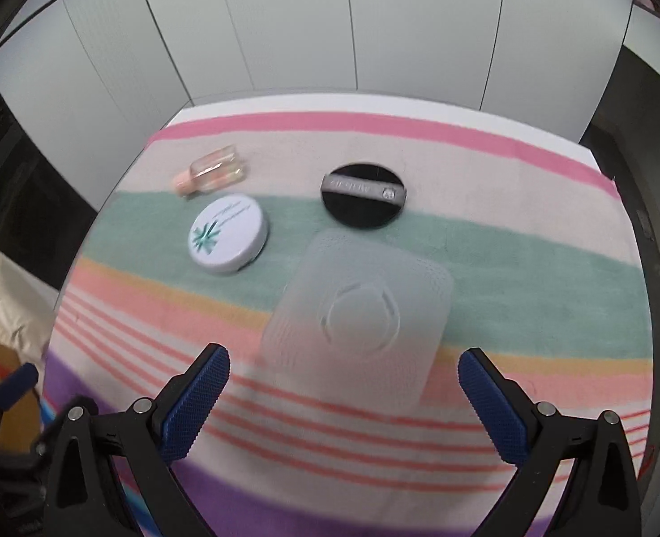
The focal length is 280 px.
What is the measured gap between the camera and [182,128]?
0.268 metres

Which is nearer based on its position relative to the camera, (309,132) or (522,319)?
(522,319)

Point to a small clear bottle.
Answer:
(213,170)

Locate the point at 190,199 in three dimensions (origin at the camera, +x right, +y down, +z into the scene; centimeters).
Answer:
(-11.9, -5.8, 20.7)

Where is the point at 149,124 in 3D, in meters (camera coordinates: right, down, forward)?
(-0.838, -0.655, 0.939)

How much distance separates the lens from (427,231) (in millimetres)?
165

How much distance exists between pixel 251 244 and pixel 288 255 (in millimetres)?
23

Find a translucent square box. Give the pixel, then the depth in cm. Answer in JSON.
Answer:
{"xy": [358, 313], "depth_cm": 12.5}

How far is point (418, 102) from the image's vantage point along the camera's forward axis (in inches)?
8.94

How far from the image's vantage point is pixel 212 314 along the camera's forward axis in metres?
0.159

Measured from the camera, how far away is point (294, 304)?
5.23 inches

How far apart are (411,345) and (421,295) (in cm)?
2.4

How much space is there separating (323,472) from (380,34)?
1020 millimetres

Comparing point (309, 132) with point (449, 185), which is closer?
point (449, 185)

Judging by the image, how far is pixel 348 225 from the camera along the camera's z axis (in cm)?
17.0

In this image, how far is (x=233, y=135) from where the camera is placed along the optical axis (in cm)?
23.8

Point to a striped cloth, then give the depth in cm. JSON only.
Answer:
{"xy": [542, 273], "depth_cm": 14.1}

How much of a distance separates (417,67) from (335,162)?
2.750 feet

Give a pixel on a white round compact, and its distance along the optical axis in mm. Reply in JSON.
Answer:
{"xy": [229, 240], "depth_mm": 163}

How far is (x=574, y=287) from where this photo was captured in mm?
132

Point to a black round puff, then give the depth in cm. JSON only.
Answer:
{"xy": [363, 197], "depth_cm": 16.6}

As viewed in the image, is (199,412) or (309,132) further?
(309,132)
